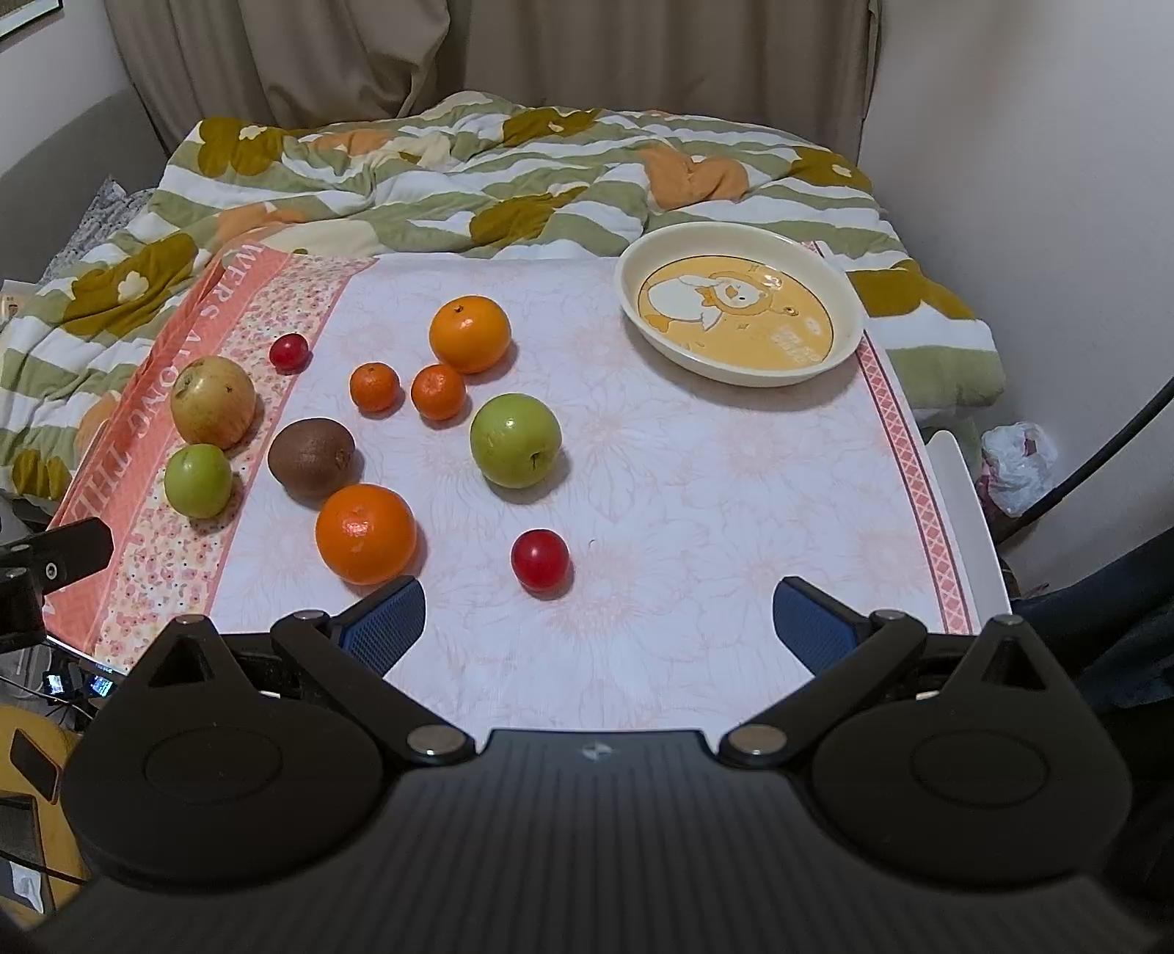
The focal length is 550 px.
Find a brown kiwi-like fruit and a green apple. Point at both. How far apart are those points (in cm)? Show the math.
Brown kiwi-like fruit: pixel (312, 455), depth ≈ 30.6 cm
Green apple: pixel (515, 435), depth ≈ 30.3 cm
Offset across the image ≈ 13.0 cm
Depth offset = 30.6 - 30.3 = 0.3 cm
Distance = sqrt(offset across the image^2 + depth offset^2) = sqrt(13.0^2 + 0.3^2) = 13.0 cm
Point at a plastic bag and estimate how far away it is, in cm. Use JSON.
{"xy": [1017, 452], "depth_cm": 67.7}
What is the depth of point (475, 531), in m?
0.316
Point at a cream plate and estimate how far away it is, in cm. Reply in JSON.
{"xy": [735, 303], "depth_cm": 43.7}
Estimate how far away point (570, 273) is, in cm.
46.8
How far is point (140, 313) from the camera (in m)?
0.756
